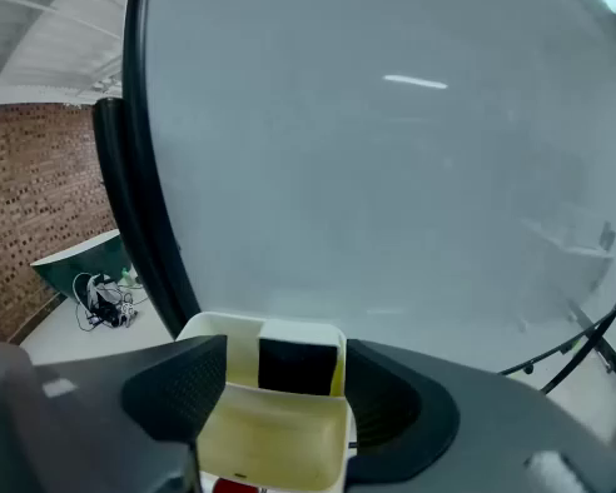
Input: Check whether the spot at pixel (288, 99) lies at a greater depth than the spot at pixel (197, 247). (Y/N)
Output: N
Input: From this vantage point, how far off is the spot at pixel (402, 305)? In meters, please. Just the number.
Output: 0.102
Input: Could you estimate how far the spot at pixel (132, 110) is from the camera? In meters, please. Just the number.
Output: 0.060
